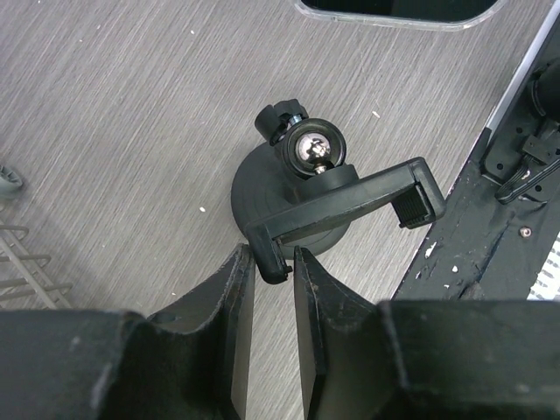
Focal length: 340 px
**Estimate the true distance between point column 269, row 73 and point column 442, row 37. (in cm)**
17.4 cm

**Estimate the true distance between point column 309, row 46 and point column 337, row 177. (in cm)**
24.8 cm

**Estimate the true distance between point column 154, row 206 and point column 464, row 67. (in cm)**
32.5 cm

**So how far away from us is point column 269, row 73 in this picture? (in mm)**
328 mm

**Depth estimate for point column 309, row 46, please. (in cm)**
33.0 cm

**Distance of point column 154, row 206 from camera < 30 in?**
Yes

